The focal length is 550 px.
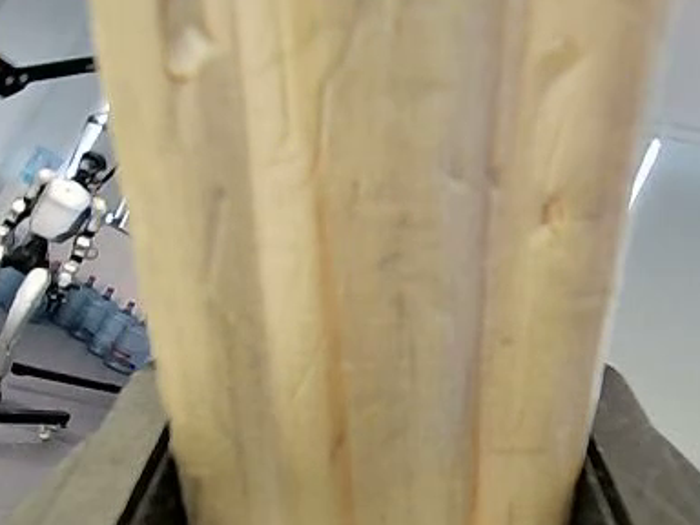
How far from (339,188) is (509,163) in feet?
0.052

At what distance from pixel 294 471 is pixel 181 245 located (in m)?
0.027

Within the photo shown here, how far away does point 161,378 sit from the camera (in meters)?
0.061

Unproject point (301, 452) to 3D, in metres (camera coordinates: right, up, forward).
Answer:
(-0.005, -0.021, 0.060)

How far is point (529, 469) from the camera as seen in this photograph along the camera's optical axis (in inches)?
2.31

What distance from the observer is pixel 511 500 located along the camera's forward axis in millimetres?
60

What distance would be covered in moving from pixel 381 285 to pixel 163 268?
0.022m

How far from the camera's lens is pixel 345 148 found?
0.051 m

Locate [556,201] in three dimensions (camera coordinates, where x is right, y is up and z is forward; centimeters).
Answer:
(2.0, 0.6, 5.2)

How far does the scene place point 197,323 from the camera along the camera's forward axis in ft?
0.189

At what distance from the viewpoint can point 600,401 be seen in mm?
66

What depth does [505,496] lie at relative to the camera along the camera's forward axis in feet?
0.196

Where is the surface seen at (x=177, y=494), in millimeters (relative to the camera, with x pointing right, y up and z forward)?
(-20, -27, 64)

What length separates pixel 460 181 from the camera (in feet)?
0.168

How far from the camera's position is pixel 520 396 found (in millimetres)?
56

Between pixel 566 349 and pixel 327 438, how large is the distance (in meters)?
0.027
